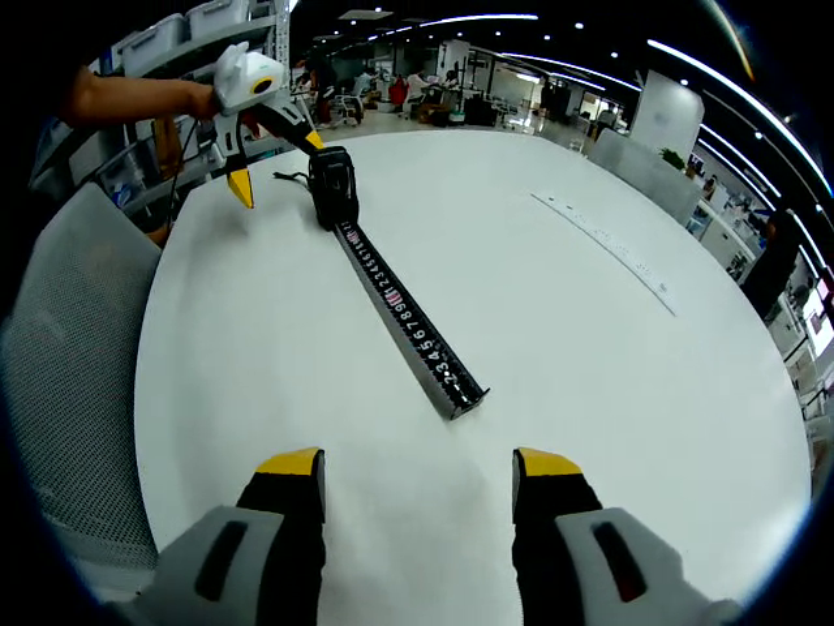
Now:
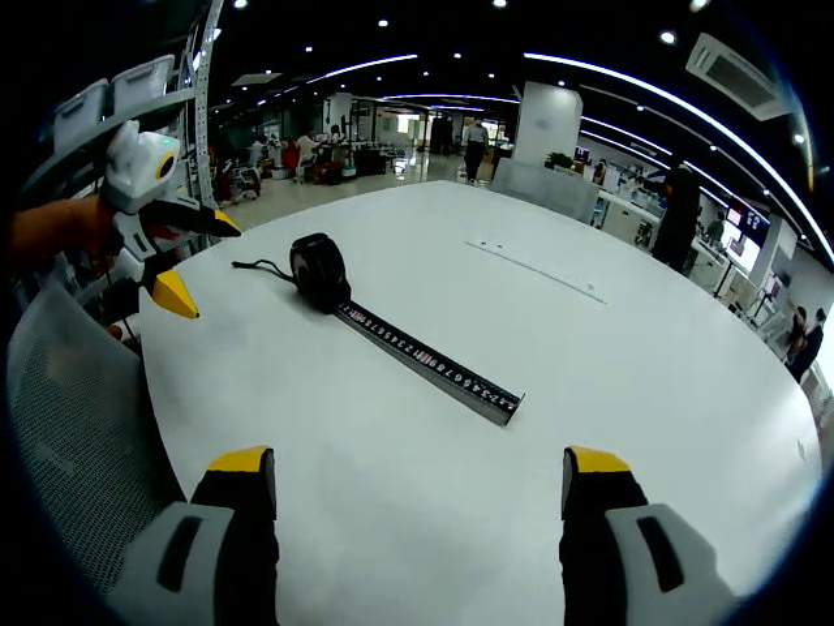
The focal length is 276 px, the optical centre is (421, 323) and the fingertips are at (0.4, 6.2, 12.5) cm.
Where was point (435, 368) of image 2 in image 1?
[399, 314]
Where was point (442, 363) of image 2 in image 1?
[410, 310]
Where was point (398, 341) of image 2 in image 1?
[377, 271]
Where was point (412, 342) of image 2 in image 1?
[390, 276]
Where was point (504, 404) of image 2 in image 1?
[459, 391]
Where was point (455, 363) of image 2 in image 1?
[424, 315]
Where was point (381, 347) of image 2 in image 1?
[358, 274]
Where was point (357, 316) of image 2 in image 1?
[353, 237]
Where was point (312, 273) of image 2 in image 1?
[315, 181]
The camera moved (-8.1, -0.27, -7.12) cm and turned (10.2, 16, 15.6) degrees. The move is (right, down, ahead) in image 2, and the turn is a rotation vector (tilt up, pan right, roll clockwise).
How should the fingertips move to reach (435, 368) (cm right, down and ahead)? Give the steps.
Match in image 1: (399, 314)
Lens distortion: small
Corrected for the turn = (399, 314) rotated by (-10.2, -16, -15.6) degrees = (323, 382)
Disparity in x = 323 - 435 = -112 px
Pixels from centre = 323 - 421 = -98 px
Depth = (focal length · move right - pixels from centre · move ahead) / disparity = (276 · (-8.1) - (-98) · (-7.12)) / (-112) = (-2235.6 - 697.76) / (-112) = -2933.36 / (-112) = 26.2 cm
Right of the camera = (x - centre x) · depth / focal length = (435 - 421) · 26.2 / 276 = 1.3 cm
Down from the camera = (y - centre y) · depth / focal length = (368 - 323) · 26.2 / 276 = 4.3 cm
From the fingertips = (right, down, depth) - fingertips = (1.3, 4.3, 26.2) - (0.4, 6.2, 12.5) = (0.9, -1.9, 13.7) cm
Between the fingers? no
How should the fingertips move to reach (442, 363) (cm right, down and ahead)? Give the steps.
Match in image 1: (410, 310)
Lens distortion: small
Corrected for the turn = (410, 310) rotated by (-10.2, -16, -15.6) degrees = (334, 374)
Disparity in x = 334 - 442 = -108 px
Pixels from centre = 334 - 421 = -87 px
Depth = (focal length · move right - pixels from centre · move ahead) / disparity = (276 · (-8.1) - (-87) · (-7.12)) / (-108) = (-2235.6 - 619.44) / (-108) = -2855.04 / (-108) = 26.4 cm
Right of the camera = (x - centre x) · depth / focal length = (442 - 421) · 26.4 / 276 = 2.0 cm
Down from the camera = (y - centre y) · depth / focal length = (363 - 323) · 26.4 / 276 = 3.8 cm
From the fingertips = (right, down, depth) - fingertips = (2.0, 3.8, 26.4) - (0.4, 6.2, 12.5) = (1.6, -2.4, 13.9) cm
Between the fingers? no
